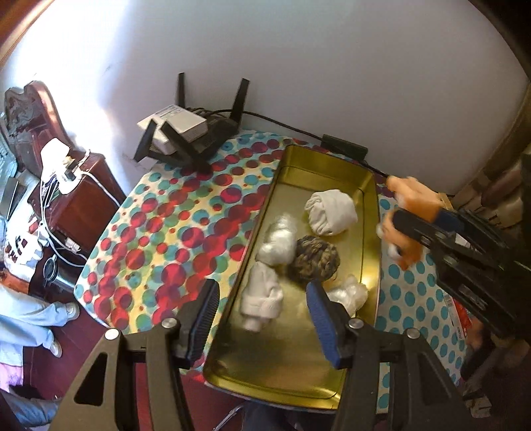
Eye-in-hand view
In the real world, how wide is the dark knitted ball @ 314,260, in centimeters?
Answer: About 4.9 centimeters, judging by the image.
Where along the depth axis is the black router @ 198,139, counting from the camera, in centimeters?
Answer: The camera is 32.2 centimeters from the black router @ 198,139.
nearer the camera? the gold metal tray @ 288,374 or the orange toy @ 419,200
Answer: Should be the orange toy.
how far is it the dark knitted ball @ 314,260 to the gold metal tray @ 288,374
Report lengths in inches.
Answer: Best guess: 5.3 inches.
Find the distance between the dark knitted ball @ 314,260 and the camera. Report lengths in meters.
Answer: Around 0.209 meters.
